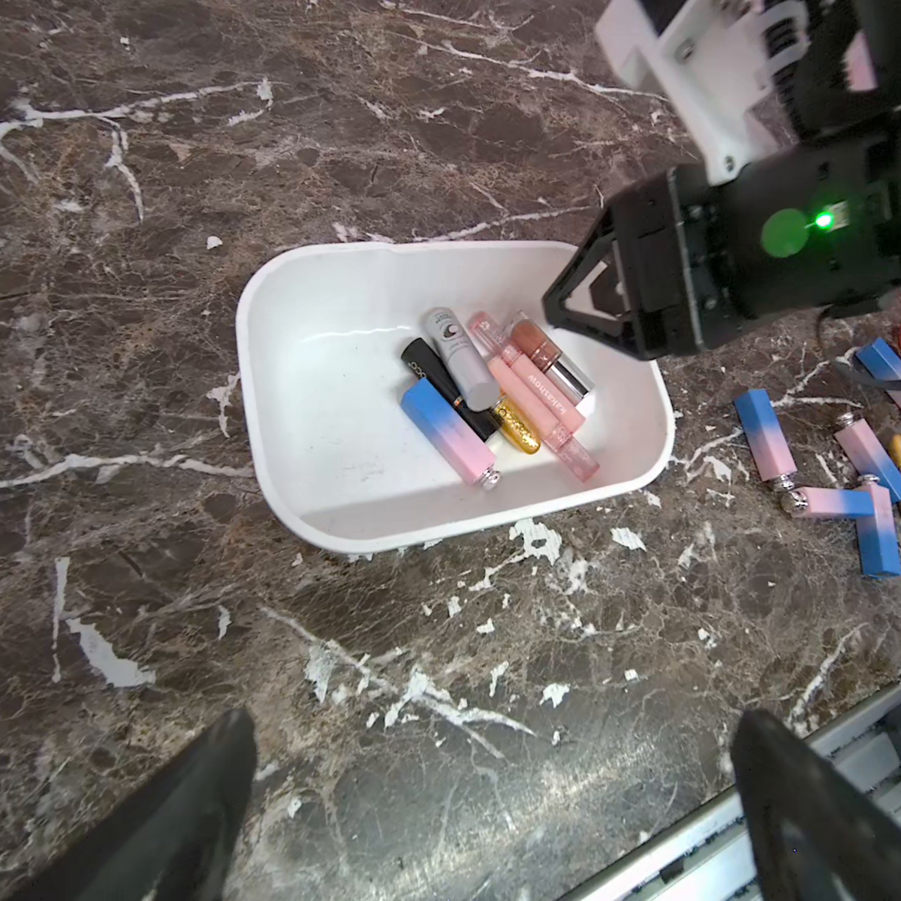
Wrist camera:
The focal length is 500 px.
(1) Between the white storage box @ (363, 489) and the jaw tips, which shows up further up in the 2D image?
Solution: In the 2D image, the white storage box @ (363, 489) appears further up.
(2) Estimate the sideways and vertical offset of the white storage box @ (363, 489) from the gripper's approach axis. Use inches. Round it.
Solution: Shift 3 in left and 3 in down.
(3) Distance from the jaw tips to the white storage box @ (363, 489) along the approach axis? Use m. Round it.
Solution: Something like 0.20 m.
